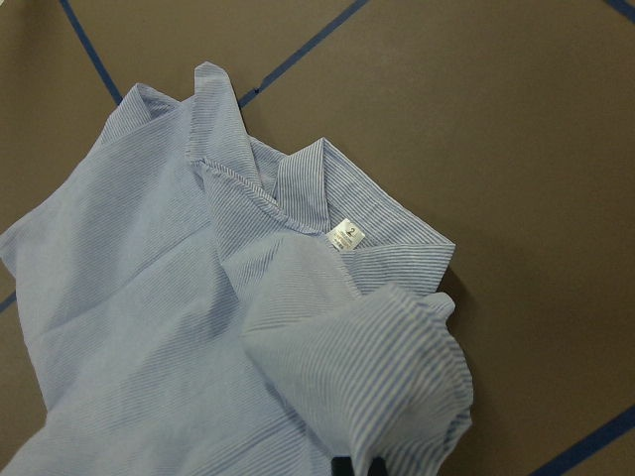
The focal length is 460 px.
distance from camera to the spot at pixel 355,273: 348mm.
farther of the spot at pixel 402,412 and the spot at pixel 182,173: The spot at pixel 182,173.
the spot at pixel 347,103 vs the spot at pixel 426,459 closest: The spot at pixel 426,459.
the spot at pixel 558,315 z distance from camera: 314mm.
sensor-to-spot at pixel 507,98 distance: 366mm.
